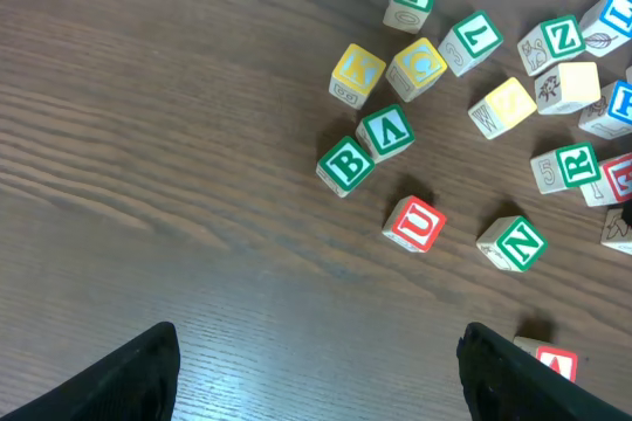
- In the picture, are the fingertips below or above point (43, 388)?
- above
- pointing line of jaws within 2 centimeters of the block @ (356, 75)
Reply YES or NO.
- NO
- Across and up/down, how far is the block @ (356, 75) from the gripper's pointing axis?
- 2.9 centimeters right, then 3.9 centimeters up
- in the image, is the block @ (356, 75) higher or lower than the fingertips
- higher
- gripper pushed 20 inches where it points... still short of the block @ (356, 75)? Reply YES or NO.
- NO
